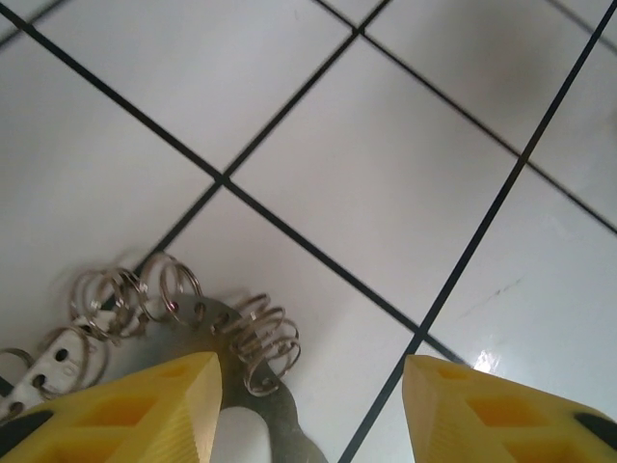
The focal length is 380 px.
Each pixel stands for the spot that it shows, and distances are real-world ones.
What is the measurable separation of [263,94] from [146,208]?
0.07 meters

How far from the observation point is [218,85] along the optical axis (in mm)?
161

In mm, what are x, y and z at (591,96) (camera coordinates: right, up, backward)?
(151, 72, -200)

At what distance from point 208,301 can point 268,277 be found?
0.93 inches

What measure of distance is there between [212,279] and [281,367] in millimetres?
41

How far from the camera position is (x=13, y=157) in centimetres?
13.9

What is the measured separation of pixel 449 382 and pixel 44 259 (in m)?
0.14

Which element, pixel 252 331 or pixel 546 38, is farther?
pixel 546 38

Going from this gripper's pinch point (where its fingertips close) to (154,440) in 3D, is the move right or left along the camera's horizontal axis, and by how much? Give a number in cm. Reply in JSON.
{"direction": "left", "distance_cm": 2.4}

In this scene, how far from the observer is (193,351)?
5.24 inches

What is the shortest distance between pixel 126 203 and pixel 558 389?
0.620 ft

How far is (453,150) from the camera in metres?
0.17

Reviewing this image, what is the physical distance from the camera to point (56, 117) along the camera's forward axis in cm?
14.5

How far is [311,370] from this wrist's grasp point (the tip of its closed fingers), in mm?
50

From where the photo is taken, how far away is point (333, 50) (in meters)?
0.18

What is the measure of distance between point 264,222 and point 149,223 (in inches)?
1.69

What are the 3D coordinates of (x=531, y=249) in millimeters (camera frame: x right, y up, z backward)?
(101, -7, -170)

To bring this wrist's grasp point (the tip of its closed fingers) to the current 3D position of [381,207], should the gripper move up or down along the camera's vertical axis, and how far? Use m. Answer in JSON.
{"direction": "up", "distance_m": 0.045}

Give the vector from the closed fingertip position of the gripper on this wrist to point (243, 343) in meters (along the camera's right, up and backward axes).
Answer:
(-0.024, -0.005, -0.043)

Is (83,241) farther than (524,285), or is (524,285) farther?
(524,285)

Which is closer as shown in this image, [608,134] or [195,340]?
[195,340]

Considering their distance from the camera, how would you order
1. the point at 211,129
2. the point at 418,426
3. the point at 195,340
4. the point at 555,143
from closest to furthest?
the point at 418,426 < the point at 195,340 < the point at 211,129 < the point at 555,143

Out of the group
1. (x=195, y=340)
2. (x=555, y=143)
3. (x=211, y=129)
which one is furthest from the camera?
(x=555, y=143)

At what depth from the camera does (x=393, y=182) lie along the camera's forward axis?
6.52 inches

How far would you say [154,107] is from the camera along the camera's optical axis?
154 millimetres

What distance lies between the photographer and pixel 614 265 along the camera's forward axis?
0.580 feet

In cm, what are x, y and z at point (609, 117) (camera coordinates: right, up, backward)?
(16.0, 6.1, -19.9)
